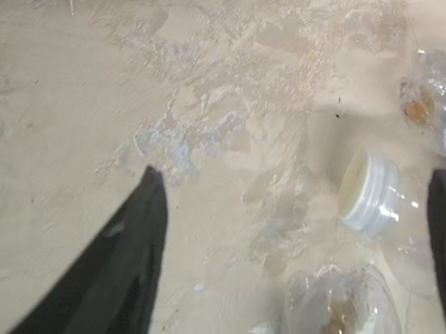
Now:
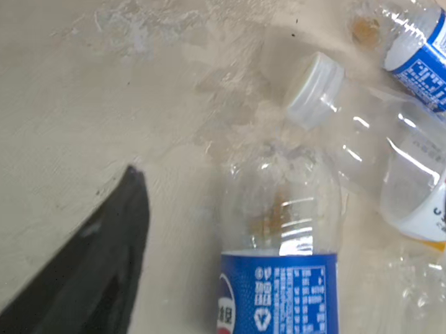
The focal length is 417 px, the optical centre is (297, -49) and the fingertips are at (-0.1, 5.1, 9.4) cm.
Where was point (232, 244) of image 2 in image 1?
out of view
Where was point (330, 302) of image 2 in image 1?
out of view
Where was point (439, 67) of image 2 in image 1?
out of view
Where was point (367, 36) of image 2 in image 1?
[419, 114]
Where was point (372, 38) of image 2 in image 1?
[425, 115]
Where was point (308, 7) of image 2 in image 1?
[350, 80]
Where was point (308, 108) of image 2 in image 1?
[367, 219]
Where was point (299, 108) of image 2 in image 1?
[357, 220]
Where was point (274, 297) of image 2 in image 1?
out of view
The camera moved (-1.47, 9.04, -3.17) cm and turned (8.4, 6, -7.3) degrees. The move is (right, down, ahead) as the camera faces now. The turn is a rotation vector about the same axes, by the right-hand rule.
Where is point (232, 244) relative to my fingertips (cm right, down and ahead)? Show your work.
Match in image 1: out of view, so can't triangulate
Estimated depth ≈ 22.7 cm
Right of the camera ≈ -3.5 cm
Down from the camera ≈ 15.0 cm
Offset = (right, down, depth) − fingertips = (-3.5, 15.0, 22.7) − (-0.1, 5.1, 9.4) = (-3.4, 9.9, 13.3) cm
Is that point where the fingertips would close? no
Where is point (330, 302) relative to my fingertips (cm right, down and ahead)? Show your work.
Match in image 1: out of view, so can't triangulate
Estimated depth ≈ 18.4 cm
Right of the camera ≈ 1.5 cm
Down from the camera ≈ 14.6 cm
Offset = (right, down, depth) − fingertips = (1.5, 14.6, 18.4) − (-0.1, 5.1, 9.4) = (1.6, 9.5, 9.0) cm
Is that point where the fingertips would close? no
